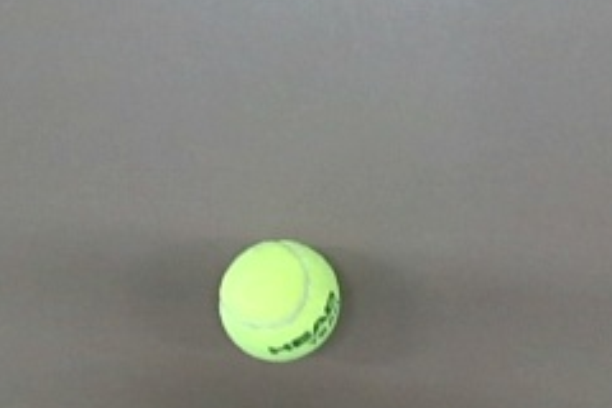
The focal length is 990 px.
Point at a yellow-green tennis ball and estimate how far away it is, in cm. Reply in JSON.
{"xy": [281, 291], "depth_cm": 52.6}
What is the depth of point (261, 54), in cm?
56.1
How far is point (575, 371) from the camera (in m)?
0.577
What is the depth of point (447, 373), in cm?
58.0
